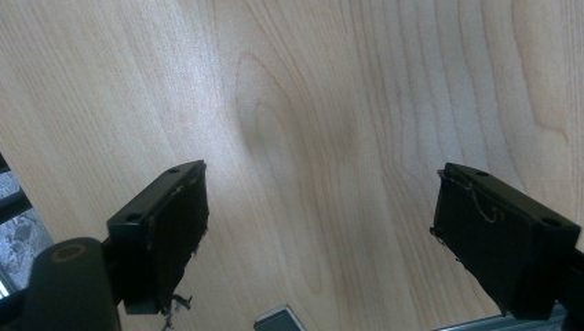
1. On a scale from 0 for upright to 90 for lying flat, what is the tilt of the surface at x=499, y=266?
3°
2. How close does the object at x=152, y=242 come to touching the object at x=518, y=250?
3.4 inches
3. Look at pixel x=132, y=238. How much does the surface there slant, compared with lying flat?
3°
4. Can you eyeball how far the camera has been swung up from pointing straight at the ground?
16°
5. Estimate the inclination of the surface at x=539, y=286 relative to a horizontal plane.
5°
